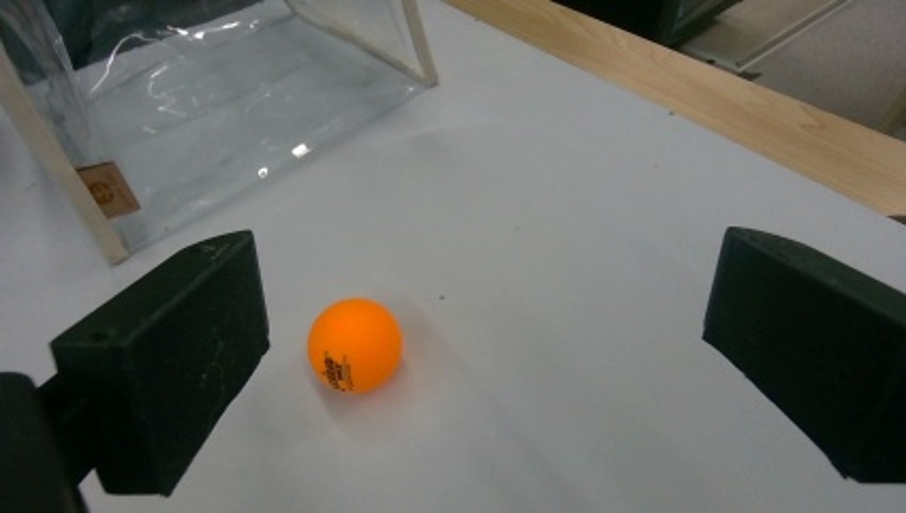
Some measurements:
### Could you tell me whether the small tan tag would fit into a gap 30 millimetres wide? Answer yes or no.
Yes

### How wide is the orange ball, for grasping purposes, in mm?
38 millimetres

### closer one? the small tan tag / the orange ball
The orange ball

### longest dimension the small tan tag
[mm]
30 millimetres

